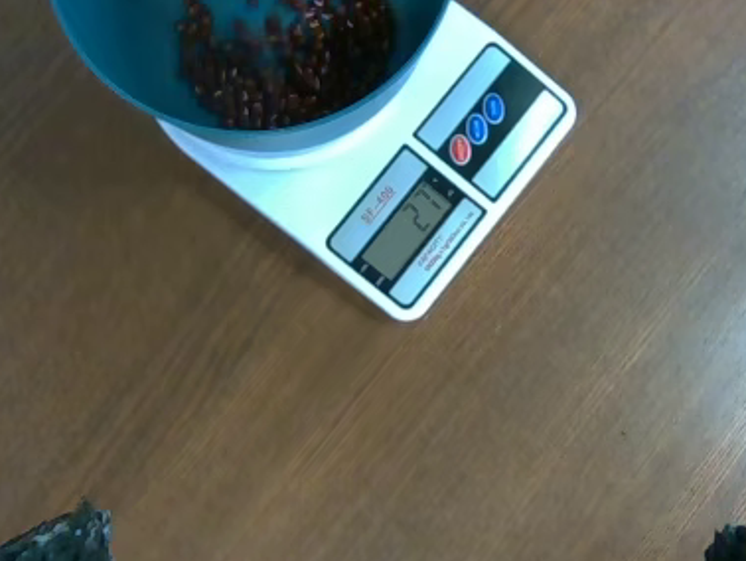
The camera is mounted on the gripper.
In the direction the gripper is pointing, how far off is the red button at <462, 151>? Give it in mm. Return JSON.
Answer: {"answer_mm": 272}
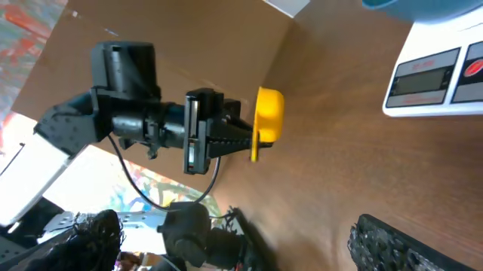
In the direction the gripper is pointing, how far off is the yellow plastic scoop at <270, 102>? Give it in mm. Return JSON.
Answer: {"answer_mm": 181}
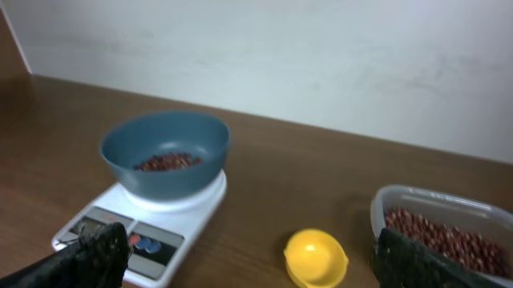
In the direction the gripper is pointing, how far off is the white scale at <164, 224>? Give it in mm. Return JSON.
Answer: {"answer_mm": 179}
